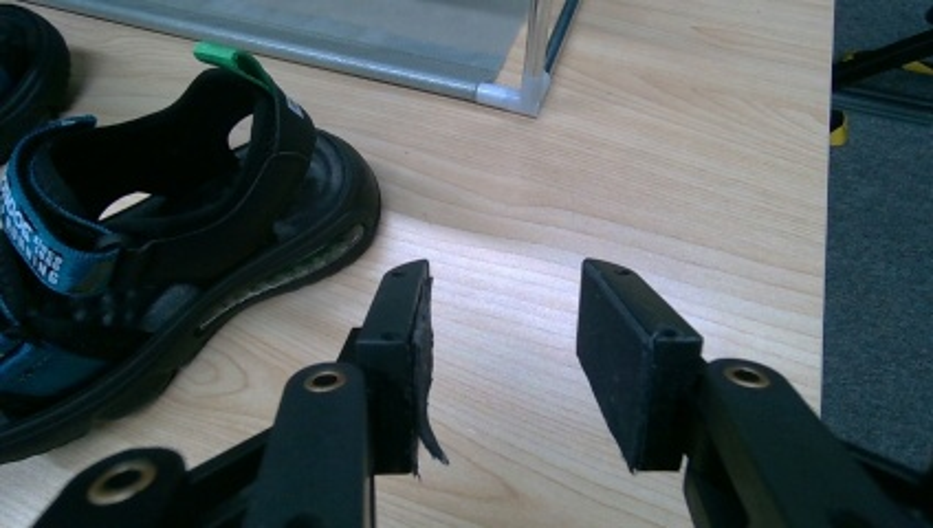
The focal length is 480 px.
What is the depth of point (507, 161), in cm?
25.0
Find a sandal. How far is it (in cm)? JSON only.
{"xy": [128, 280], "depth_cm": 15.1}
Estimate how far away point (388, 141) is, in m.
0.26
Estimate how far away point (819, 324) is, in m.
0.20
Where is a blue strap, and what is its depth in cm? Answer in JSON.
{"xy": [73, 269], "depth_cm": 13.5}
